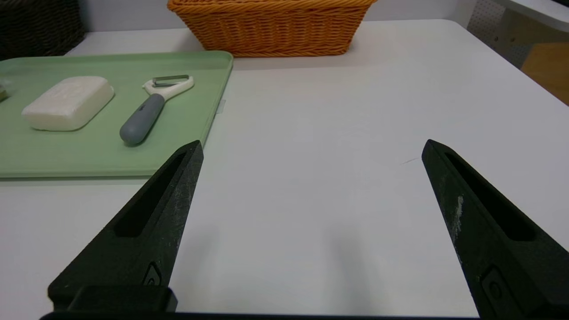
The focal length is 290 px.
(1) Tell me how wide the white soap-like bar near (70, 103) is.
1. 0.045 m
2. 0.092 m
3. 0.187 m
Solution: 2
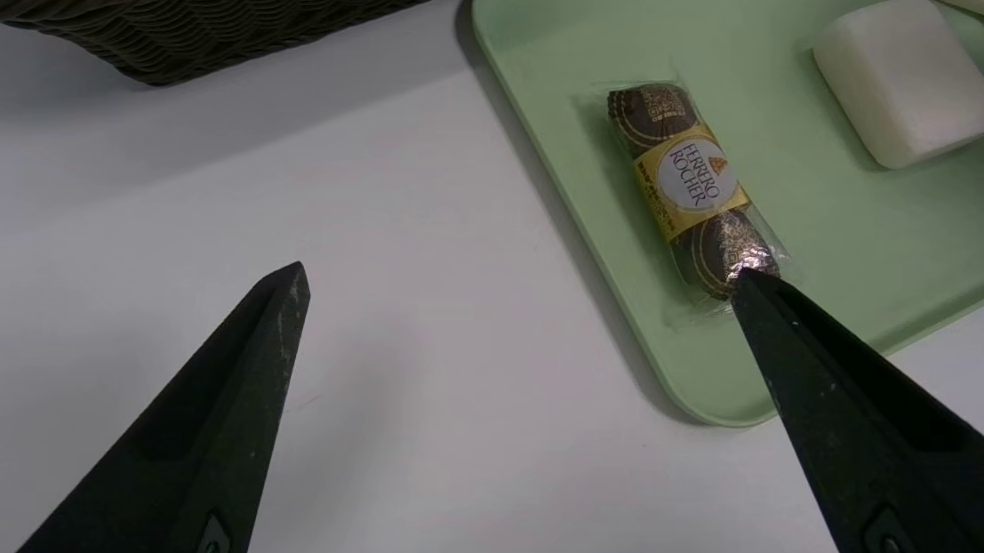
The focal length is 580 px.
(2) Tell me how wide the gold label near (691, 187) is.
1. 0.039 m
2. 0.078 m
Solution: 1
